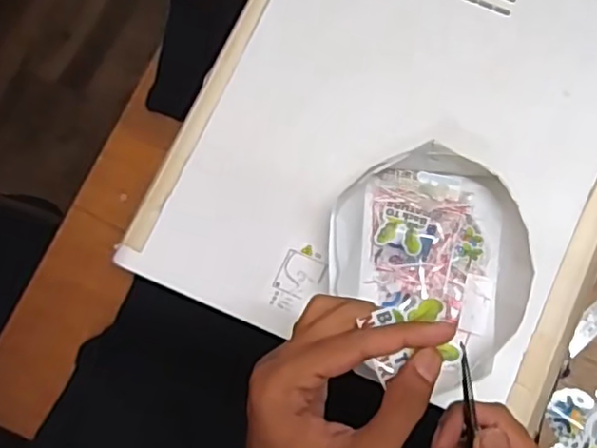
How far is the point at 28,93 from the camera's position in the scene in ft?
6.211

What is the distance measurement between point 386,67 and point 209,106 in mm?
170

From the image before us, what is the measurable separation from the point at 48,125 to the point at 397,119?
1530 mm

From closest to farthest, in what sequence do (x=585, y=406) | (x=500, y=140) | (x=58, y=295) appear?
(x=500, y=140)
(x=585, y=406)
(x=58, y=295)

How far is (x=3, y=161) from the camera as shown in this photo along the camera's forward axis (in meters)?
1.875

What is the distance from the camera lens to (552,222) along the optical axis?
52.0cm

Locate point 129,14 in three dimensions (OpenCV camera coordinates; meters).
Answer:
(-0.445, -0.582, 1.893)

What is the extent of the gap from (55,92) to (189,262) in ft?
4.826

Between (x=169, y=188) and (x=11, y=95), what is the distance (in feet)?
4.803

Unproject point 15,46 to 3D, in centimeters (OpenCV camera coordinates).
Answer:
(-73.8, -48.2, 191.4)

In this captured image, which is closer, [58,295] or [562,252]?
[562,252]

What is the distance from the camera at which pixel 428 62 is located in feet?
1.904

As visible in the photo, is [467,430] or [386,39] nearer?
[467,430]

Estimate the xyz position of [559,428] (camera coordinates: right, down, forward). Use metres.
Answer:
(0.282, 0.222, 0.628)

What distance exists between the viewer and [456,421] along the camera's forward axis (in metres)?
0.319

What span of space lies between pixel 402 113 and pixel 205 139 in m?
0.183

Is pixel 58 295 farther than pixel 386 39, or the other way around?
pixel 58 295

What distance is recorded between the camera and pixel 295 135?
1.943 feet

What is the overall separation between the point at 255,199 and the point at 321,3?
0.203m

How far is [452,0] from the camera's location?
0.585 meters

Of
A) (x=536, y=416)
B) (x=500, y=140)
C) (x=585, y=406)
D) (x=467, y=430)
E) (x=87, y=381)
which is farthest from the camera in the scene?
(x=87, y=381)

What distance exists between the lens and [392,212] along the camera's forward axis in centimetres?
53.1

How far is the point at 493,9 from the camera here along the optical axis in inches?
22.57
